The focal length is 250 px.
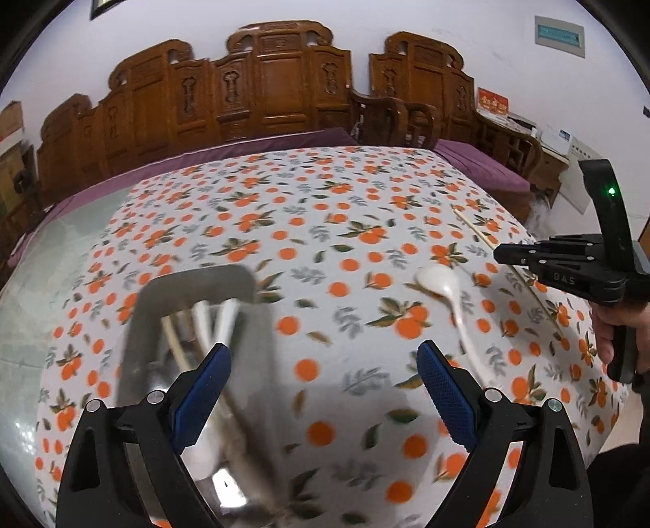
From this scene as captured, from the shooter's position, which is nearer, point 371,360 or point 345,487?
point 345,487

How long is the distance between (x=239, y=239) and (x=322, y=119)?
1.036 meters

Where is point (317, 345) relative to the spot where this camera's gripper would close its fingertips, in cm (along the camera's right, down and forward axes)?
(-0.6, 2.8, 9.0)

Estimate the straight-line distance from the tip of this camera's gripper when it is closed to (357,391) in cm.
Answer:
9.0

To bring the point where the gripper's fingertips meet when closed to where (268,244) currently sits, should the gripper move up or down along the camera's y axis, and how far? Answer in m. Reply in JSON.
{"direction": "up", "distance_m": 0.076}

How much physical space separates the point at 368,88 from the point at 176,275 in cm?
136.3

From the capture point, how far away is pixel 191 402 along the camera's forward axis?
0.071 metres

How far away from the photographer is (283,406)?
0.181 metres

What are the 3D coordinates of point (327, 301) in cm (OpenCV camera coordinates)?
(0.3, 2.6, 25.6)

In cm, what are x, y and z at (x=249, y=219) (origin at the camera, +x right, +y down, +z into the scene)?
(-11.3, -8.6, 35.8)

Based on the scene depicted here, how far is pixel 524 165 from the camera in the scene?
87.0 centimetres

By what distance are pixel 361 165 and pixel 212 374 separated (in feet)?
1.706

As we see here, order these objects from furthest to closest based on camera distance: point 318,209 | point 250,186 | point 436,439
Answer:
point 250,186 → point 318,209 → point 436,439

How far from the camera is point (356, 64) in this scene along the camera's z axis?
947mm

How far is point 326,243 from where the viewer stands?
0.320 metres

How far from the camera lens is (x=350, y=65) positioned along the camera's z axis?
3.021 feet

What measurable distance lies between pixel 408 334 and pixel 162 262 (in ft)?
1.048

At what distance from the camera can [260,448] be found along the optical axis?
0.154 m

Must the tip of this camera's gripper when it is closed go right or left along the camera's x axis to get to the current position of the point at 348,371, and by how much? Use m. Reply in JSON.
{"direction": "right", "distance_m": 0.021}

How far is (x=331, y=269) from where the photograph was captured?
28.7 centimetres

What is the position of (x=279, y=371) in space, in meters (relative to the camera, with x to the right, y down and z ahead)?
(-0.039, 0.082, 0.202)

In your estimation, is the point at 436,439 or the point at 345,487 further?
the point at 436,439

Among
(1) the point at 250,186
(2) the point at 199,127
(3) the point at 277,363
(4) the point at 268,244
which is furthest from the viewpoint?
(2) the point at 199,127

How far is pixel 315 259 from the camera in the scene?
0.298 meters

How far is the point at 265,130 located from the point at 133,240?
0.959 meters

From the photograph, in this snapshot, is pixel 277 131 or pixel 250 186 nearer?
pixel 250 186

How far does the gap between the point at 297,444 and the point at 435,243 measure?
0.983ft
